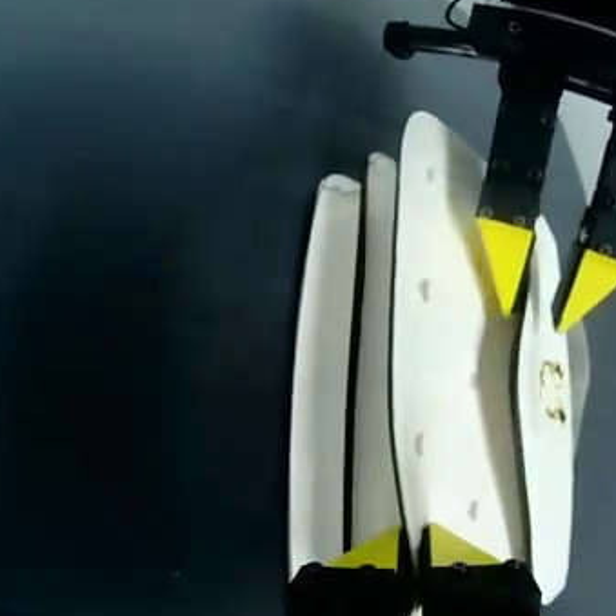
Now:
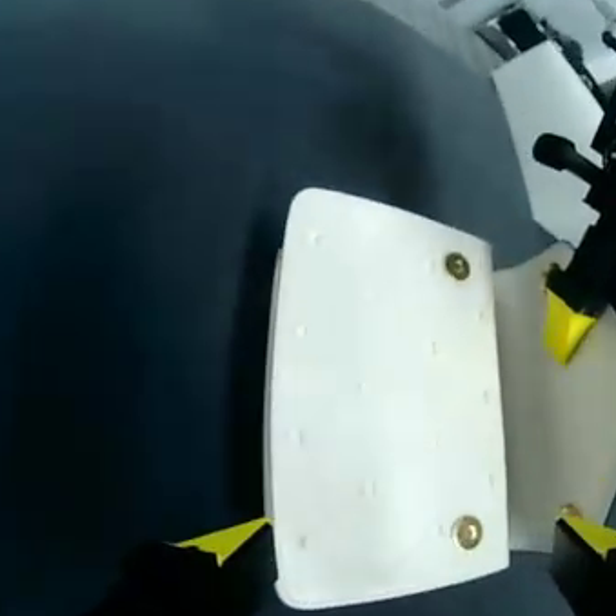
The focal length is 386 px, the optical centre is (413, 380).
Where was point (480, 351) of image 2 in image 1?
moved
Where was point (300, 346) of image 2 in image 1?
moved
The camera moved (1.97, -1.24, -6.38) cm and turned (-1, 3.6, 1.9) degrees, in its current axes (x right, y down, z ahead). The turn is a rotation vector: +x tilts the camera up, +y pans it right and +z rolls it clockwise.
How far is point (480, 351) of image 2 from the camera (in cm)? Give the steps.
Same point in image 1: it moved, so can't triangulate
Depth by eye ≈ 21.4 cm
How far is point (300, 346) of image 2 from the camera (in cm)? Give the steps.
Same point in image 1: it moved, so can't triangulate
Depth by eye ≈ 15.9 cm
